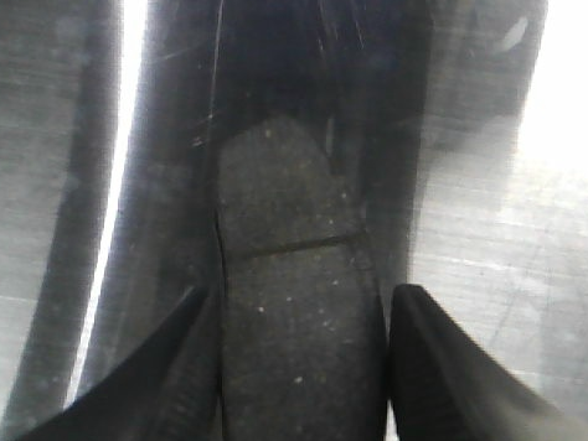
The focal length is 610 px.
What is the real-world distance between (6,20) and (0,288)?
84 mm

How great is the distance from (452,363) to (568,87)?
136 mm

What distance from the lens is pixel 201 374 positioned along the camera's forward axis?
0.100 m

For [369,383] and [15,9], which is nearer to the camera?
[369,383]

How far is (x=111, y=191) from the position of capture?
0.639ft

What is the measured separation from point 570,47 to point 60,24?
16.1 cm

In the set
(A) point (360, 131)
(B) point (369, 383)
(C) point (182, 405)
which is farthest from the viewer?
(A) point (360, 131)

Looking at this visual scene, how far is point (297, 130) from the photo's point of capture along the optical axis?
0.622 ft

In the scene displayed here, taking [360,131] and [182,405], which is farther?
[360,131]

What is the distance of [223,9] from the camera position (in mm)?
192

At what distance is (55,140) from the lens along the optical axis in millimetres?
194

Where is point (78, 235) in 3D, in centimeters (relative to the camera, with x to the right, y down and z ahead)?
(-6.8, 0.5, 19.6)

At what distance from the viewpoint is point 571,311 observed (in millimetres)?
194

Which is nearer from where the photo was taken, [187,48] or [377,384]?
[377,384]

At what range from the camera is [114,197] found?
19.5 centimetres

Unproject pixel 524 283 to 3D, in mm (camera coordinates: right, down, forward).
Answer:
(72, 20, 194)

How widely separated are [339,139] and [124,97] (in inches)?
2.72

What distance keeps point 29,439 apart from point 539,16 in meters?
0.183

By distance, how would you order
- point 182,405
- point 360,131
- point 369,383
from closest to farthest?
point 182,405 → point 369,383 → point 360,131

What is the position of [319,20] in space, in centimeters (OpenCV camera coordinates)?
(0.8, -6.4, 19.1)

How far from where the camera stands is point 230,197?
15.2 cm

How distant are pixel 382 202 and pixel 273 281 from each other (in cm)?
9.0

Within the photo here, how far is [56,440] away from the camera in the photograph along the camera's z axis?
0.230 feet
